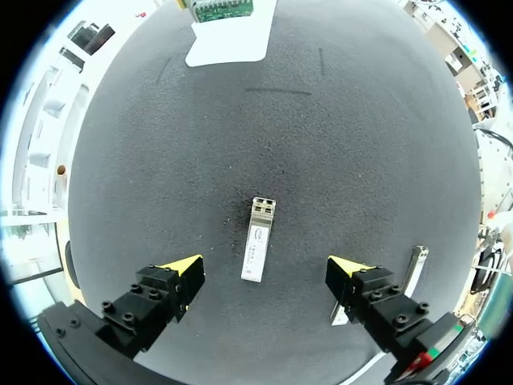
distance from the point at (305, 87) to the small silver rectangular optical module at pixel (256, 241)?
4.9in.
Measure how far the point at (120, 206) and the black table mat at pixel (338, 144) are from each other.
7.9in.
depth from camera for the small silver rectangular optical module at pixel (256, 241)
4.2in.
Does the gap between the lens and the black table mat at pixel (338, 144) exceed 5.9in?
No.
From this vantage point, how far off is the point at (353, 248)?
4.2in.
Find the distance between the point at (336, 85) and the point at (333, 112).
1.2in.
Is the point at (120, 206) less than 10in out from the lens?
Yes.
